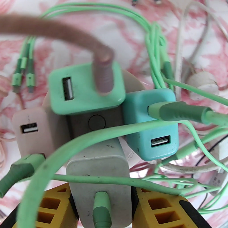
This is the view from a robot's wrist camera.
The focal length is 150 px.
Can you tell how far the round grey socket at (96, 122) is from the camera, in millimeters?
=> Close to 109 millimeters.
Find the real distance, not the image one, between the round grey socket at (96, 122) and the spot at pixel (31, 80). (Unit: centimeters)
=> Around 9.1 centimeters, point to point.
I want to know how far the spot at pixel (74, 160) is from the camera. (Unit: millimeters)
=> The camera is 65 millimeters from the spot at pixel (74, 160).
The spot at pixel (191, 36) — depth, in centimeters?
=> Roughly 15.0 centimeters.
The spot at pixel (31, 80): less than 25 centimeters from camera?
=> yes
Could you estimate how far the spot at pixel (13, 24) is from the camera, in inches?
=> About 5.2 inches from the camera.
